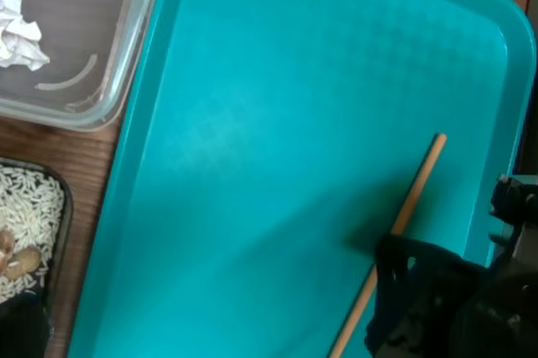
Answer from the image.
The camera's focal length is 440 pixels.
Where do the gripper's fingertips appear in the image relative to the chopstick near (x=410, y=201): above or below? below
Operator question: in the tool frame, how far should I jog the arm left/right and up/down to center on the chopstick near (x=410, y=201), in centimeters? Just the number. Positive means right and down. [12.2, 10.5]
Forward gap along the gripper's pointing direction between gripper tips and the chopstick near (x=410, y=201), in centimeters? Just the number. 22.4
